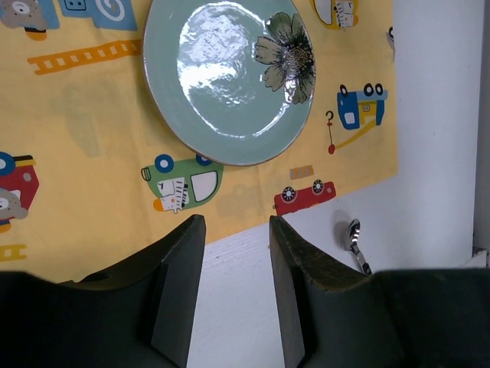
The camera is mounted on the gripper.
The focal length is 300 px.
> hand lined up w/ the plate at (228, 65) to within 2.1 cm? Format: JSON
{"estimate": false}
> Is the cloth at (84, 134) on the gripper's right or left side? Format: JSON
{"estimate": "left"}
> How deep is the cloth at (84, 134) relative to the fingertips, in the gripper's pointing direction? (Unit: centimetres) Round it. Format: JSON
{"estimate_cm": 11}
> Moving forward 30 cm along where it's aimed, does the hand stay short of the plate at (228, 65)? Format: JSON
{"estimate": false}
